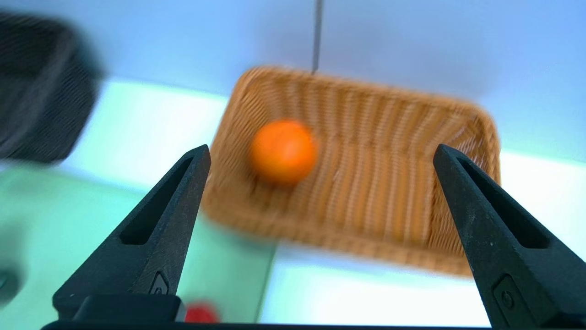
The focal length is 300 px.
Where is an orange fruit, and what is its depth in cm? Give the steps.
Location: (284, 150)
Opposite edges: (250, 152), (317, 152)
Apparent size = 317 - 250 = 67 px
Actual size: about 7.6 cm
Distance from the camera = focal length * actual size / apparent size = 300 * 7.6 / 67 = 34.0 cm
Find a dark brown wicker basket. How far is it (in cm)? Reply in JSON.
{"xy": [47, 85], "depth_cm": 32.9}
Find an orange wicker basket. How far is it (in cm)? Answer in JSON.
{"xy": [367, 210], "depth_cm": 36.2}
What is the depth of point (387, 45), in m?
0.299
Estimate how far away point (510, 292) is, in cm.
7.2
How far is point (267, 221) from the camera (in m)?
0.282
